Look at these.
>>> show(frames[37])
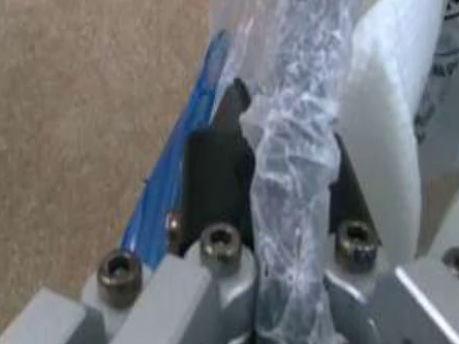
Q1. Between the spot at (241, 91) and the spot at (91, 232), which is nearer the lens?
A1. the spot at (241, 91)

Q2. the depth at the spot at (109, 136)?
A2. roughly 440 mm

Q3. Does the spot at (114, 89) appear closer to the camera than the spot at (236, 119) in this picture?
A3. no

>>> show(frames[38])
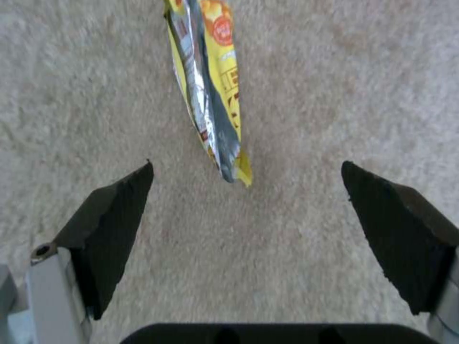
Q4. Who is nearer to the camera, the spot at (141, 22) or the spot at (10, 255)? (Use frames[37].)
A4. the spot at (10, 255)

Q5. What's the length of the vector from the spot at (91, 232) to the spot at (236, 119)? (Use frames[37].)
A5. roughly 311 mm

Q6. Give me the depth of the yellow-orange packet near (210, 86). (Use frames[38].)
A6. roughly 130 mm

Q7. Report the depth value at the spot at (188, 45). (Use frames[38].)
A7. roughly 129 mm

